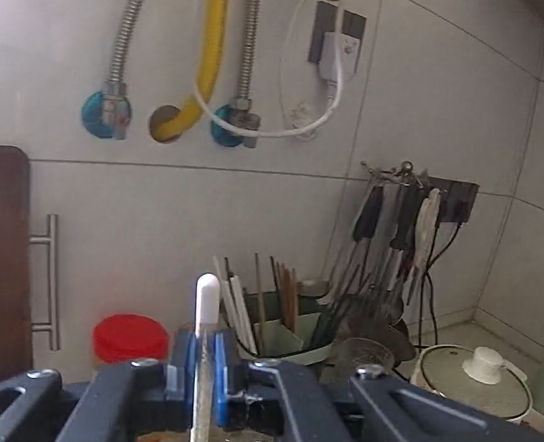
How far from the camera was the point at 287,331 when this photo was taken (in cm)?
66.3

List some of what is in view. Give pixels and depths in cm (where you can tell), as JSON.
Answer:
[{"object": "red-lidded jar", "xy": [128, 337], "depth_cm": 54.2}, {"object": "green chopstick holder", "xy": [287, 331], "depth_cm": 66.4}, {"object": "thin white utensil", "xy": [204, 339]}]

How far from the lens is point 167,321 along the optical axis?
0.645 m

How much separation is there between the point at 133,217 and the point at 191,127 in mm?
131

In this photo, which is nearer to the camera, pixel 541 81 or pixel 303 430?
pixel 303 430

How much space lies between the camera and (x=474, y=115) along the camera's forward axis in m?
0.913

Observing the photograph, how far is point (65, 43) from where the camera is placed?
450 mm

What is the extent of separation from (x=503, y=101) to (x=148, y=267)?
2.813 ft

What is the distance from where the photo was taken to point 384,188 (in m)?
0.721

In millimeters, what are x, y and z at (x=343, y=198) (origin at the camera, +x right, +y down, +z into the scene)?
(116, -37, 764)

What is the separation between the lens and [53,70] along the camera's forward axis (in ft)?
1.484

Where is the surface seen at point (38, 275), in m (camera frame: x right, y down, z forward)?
(-0.258, 0.061, 0.481)

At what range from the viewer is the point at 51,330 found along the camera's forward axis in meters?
0.489

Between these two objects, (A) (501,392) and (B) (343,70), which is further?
(B) (343,70)

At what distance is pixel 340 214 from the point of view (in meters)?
0.774

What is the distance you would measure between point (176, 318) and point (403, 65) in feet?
1.778

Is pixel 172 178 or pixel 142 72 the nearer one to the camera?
pixel 142 72

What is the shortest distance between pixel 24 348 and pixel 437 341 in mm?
935
